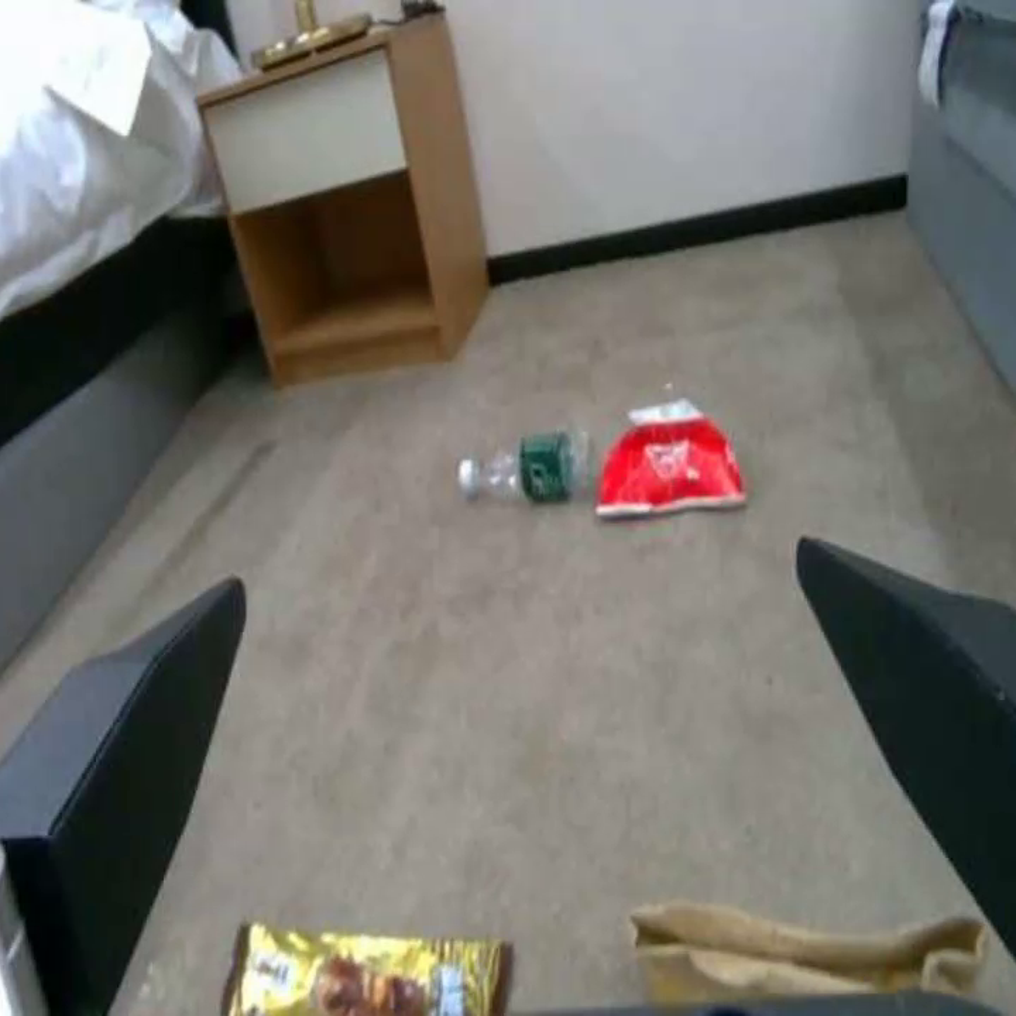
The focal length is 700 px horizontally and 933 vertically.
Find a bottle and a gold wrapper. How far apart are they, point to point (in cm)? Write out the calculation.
Bottle: at (546, 470), depth ≈ 86.1 cm
Gold wrapper: at (287, 971), depth ≈ 49.7 cm
Gap in the image plane ≈ 36.2 cm
Depth gap = 86.1 − 49.7 = 36.4 cm
Straight-line distance = √(gap in the image plane² + depth gap²) = √(36.2² + 36.4²) = 51.3 cm
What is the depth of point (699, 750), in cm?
56.8
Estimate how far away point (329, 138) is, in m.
1.201
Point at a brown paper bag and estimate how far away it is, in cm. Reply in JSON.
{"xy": [702, 954], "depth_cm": 40.2}
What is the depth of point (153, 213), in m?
1.162
